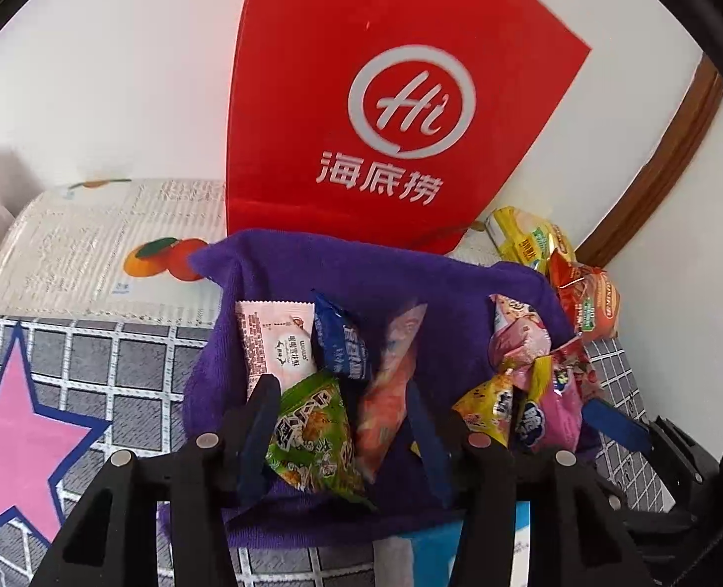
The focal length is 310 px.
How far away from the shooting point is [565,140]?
1.070 ft

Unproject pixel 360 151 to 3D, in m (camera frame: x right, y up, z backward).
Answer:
(0.000, 0.097, -0.193)

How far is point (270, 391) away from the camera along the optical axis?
0.102 m

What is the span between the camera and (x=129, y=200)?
236mm

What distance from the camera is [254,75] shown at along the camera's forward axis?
0.134 meters

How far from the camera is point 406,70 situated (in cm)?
14.4

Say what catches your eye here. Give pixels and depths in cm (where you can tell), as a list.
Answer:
- orange-red packet (388, 381): 19.0 cm
- pale pink packet (276, 336): 18.3 cm
- purple cloth (377, 286): 25.0 cm
- pink star (20, 435)
- green packet (310, 430): 14.9 cm
- red paper bag (373, 107): 16.5 cm

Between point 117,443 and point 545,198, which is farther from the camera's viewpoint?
point 545,198

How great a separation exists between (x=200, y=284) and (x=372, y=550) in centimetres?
22.8

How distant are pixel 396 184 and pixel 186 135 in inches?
8.59

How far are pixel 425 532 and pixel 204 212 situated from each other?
308 millimetres

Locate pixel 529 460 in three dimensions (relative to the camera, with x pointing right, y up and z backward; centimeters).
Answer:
(5.0, -4.8, -7.0)

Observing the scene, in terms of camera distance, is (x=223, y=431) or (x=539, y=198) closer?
(x=223, y=431)

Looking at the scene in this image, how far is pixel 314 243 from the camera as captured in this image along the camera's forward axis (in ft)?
0.746

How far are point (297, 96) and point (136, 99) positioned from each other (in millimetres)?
195

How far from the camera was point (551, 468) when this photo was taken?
2.45 inches

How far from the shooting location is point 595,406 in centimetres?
14.2

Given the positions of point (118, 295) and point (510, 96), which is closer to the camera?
point (510, 96)
